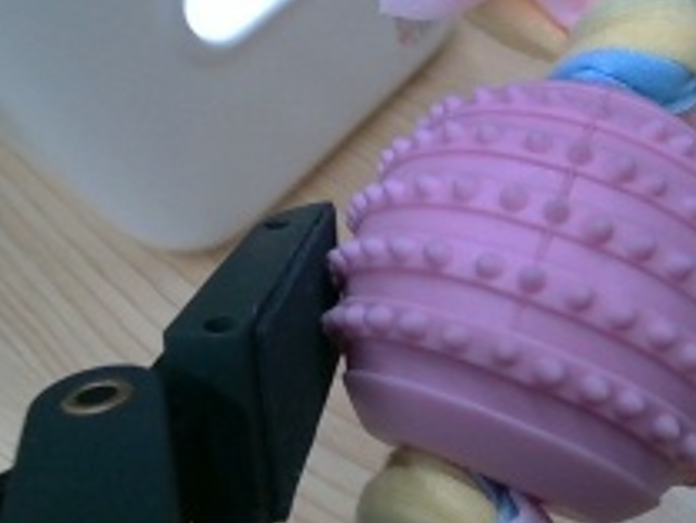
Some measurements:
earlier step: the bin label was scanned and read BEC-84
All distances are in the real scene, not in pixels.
What's the as-the-crow-flies distance from the point at <507, 344> to the point at <431, 48>? Round it.

roughly 24 centimeters

what's the real distance the point at <354, 18> to the knobbly pink toy seen at <554, 288>
Round it.

Somewhere around 20 centimeters.

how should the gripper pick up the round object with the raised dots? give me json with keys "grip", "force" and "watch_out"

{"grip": "close the fingers around the widest part of the round body", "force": "gentle to moderate, just enough that it doesn't slip", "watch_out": "the beads and fabric at the ends may swing or snag"}

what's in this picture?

a dark gripper finger is up against a pink bumpy ball-shaped thing with wooden beads and bits of fabric at its ends, and there's a pale plastic object with a slot behind it.

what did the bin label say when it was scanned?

it said BEC-84

Tell me the distance between the camera and the point at <354, 18>. Round it.

Roughly 24 centimeters.

Which one is deeper in the image, the knobbly pink toy seen at <554, 288> or the point at <431, 48>?

Looks like the point at <431, 48>.

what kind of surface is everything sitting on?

it's a light surface with a wood grain.

